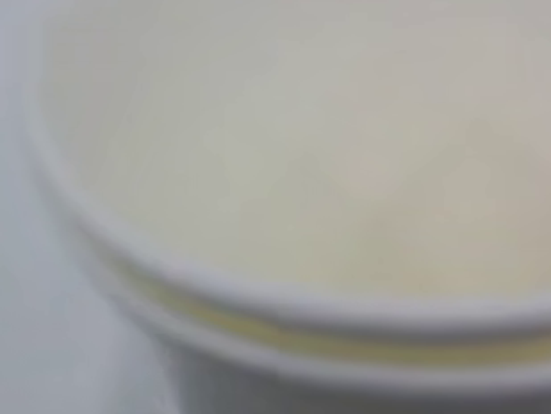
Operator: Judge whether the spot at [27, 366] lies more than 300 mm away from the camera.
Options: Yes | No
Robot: No
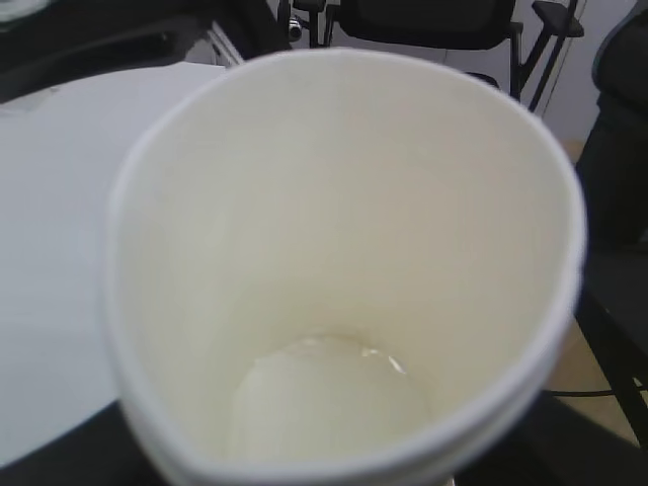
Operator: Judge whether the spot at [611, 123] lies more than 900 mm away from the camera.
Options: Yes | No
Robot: No
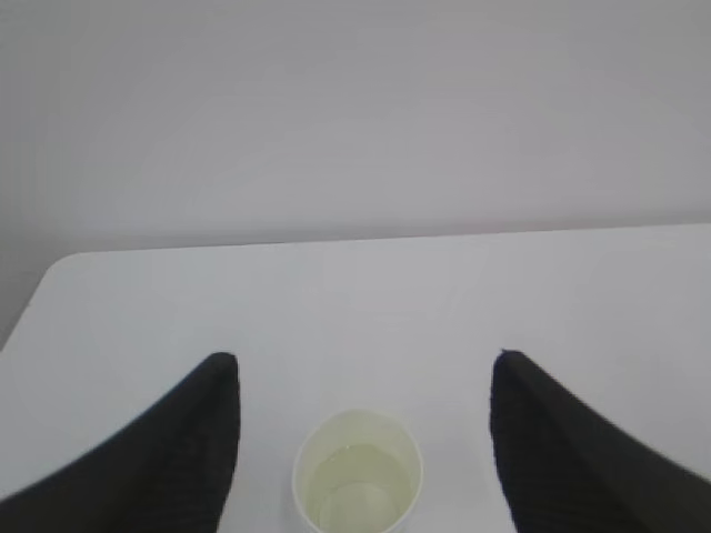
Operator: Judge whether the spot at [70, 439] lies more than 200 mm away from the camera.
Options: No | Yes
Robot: Yes
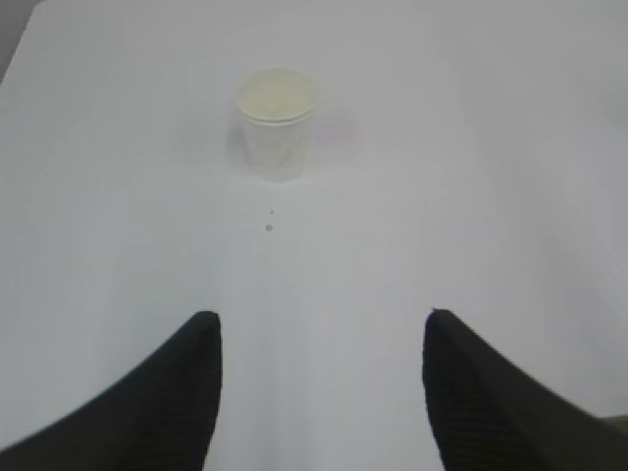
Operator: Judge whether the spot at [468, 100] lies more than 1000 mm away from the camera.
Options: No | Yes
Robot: No
